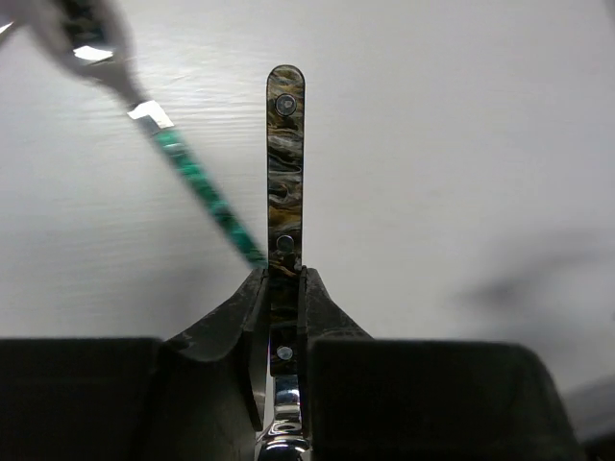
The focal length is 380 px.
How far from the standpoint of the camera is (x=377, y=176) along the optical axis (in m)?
0.289

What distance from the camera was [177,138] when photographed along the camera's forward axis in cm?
23.3

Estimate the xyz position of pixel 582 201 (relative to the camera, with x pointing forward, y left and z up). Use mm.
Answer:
(381, -289, 34)

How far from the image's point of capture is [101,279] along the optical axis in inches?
9.04

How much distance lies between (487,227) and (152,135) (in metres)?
0.287

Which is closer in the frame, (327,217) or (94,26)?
(94,26)

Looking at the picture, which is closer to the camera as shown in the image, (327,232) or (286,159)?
(286,159)

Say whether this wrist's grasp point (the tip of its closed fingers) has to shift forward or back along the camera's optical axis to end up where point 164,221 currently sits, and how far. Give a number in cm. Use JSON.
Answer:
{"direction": "forward", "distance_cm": 8.8}

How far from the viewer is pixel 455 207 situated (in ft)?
1.055

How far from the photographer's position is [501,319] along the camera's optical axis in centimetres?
36.5

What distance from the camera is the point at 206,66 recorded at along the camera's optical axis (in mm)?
232

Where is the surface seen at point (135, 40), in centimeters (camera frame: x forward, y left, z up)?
(21.5, 9.5, 11.2)

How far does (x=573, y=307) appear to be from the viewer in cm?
40.2

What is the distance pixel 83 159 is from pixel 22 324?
10.3 cm

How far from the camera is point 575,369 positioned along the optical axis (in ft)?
1.377

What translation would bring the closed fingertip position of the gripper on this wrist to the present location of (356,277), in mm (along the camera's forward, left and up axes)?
(147, -50, -17)

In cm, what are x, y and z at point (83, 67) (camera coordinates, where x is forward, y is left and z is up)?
(20.8, 12.1, 9.3)

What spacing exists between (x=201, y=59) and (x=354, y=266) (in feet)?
0.590

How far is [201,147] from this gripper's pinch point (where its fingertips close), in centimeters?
12.8

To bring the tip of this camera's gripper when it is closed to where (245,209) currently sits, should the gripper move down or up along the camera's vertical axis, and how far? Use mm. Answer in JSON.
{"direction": "up", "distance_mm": 33}

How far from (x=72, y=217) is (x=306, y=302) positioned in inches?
7.08

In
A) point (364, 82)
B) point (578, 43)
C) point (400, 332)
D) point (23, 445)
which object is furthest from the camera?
point (578, 43)

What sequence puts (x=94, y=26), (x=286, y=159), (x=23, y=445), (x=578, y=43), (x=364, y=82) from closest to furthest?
(x=23, y=445) < (x=286, y=159) < (x=94, y=26) < (x=364, y=82) < (x=578, y=43)

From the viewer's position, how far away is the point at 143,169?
229 millimetres

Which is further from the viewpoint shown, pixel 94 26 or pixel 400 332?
pixel 400 332

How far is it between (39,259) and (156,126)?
10.3 centimetres

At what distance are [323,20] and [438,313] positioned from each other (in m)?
0.254
